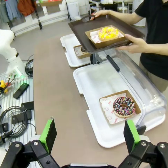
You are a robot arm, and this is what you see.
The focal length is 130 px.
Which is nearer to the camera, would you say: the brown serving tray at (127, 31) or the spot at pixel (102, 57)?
the brown serving tray at (127, 31)

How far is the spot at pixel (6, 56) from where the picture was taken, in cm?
approx. 84.1 cm

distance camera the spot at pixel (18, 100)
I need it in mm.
approx. 846 mm

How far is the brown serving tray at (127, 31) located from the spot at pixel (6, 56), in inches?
approx. 34.0 in

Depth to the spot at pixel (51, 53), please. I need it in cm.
approx. 91.5 cm

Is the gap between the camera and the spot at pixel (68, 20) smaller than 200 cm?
no

